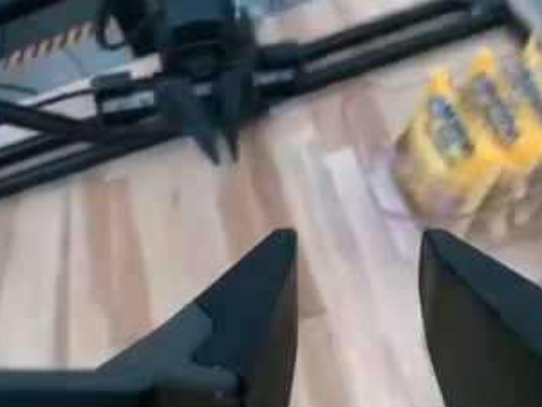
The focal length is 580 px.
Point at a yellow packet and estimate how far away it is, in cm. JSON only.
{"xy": [448, 161], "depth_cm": 54.7}
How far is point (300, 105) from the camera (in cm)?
73.9
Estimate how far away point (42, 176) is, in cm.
73.0
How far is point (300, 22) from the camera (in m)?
0.840
